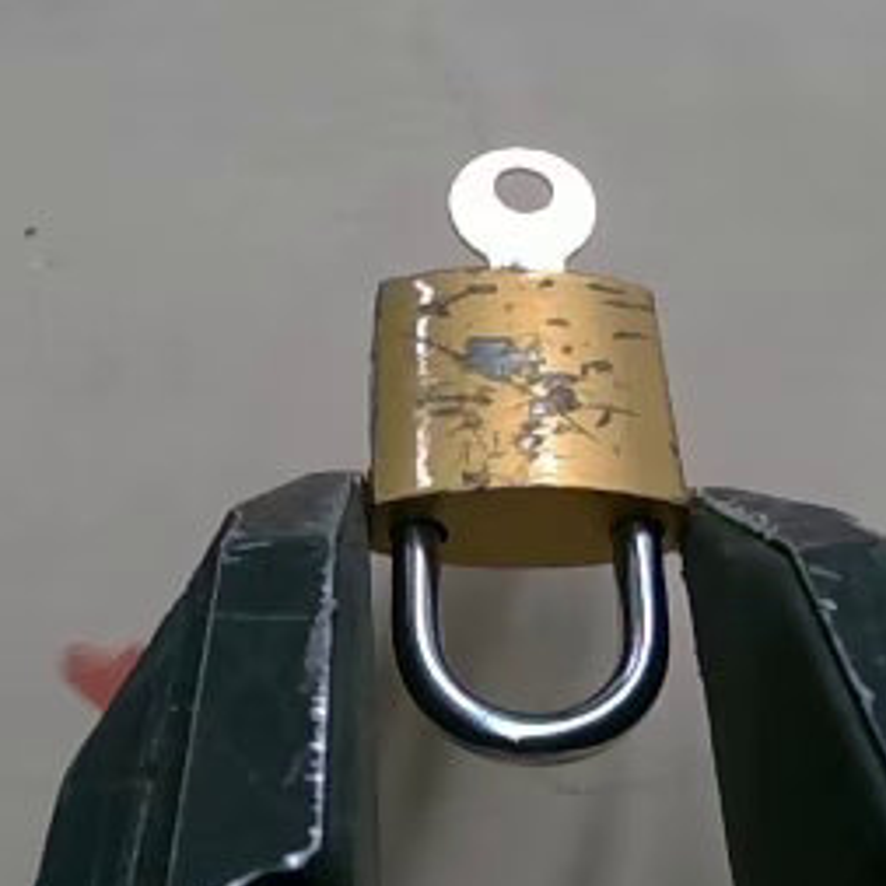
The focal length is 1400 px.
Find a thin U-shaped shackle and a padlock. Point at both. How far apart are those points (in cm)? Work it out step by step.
Thin U-shaped shackle: at (488, 730), depth ≈ 10.1 cm
Padlock: at (527, 432), depth ≈ 10.8 cm
Difference across the image ≈ 2.2 cm
Depth difference = 10.8 - 10.1 = 0.7 cm
Total distance = √(difference across the image² + depth difference²) = √(2.2² + 0.7²) = 2.3 cm
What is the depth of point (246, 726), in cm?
7.0
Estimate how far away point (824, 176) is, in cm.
20.0
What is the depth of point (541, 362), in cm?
11.2
